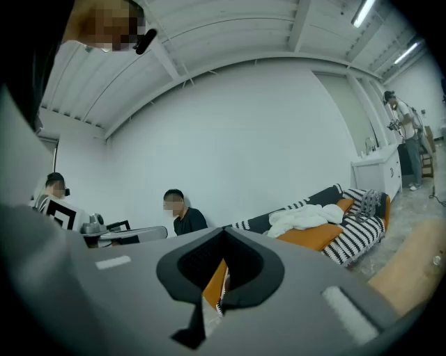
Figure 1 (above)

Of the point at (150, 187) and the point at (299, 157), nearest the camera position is the point at (299, 157).
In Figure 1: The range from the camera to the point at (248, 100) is 1075 millimetres.
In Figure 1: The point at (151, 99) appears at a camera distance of 1199 millimetres.
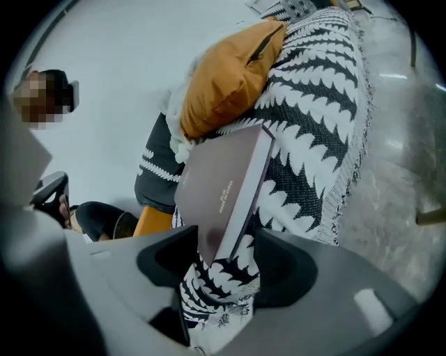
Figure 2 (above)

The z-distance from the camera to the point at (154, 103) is 440 millimetres.
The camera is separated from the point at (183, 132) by 359 millimetres.
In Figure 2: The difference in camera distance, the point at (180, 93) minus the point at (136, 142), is -164 millimetres.
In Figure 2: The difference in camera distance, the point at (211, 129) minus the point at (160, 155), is -238 millimetres.
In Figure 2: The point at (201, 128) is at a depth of 246 millimetres.
